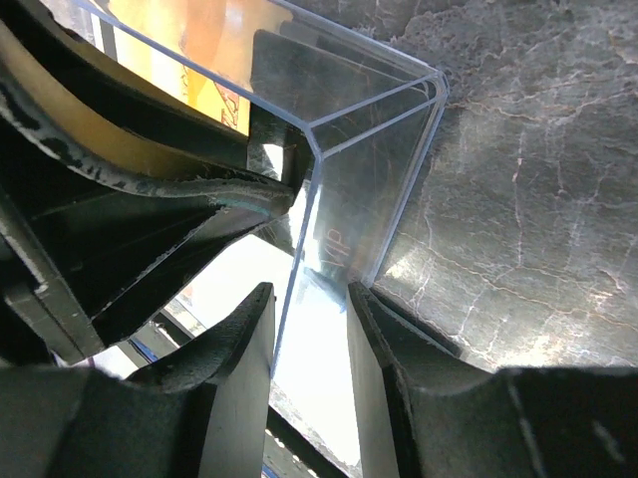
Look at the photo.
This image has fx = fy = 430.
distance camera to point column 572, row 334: 13.3 cm.
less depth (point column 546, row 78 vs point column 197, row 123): Point column 546, row 78.
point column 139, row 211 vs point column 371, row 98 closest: Point column 139, row 211.
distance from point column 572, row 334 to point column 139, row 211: 13.2 cm.
